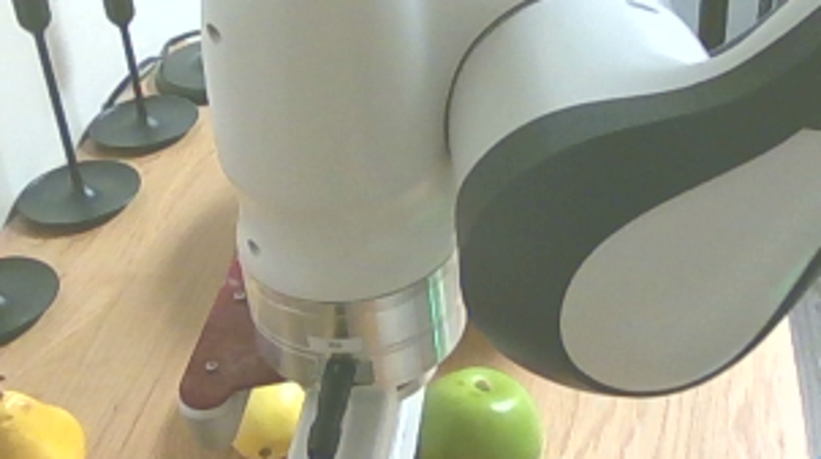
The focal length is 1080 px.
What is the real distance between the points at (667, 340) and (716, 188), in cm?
4.4
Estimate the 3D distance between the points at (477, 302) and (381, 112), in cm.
7.3
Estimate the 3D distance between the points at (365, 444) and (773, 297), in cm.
16.4
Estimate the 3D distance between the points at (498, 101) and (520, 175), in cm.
4.4
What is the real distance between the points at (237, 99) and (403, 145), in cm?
5.7
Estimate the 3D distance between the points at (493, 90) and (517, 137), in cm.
3.4
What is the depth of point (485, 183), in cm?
31.1
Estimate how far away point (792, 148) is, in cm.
28.0
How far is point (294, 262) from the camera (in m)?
0.386
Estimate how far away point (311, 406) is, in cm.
41.1
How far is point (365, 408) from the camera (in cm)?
40.7
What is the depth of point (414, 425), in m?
0.475
